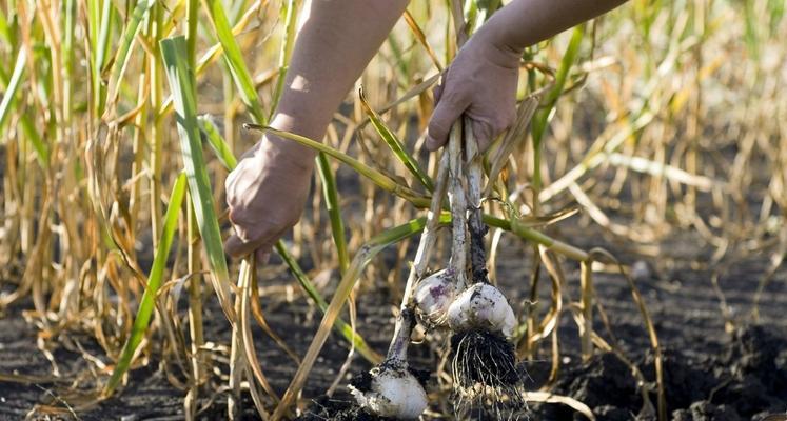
- closest between the garlic plant at pixel (479, 307) and the bent dry leaf at pixel (151, 286): The garlic plant
- camera-to-sunlit grass blade at pixel (197, 164) distance: 1.58 metres
- width (the garlic plant at pixel (479, 307)): 0.05 metres
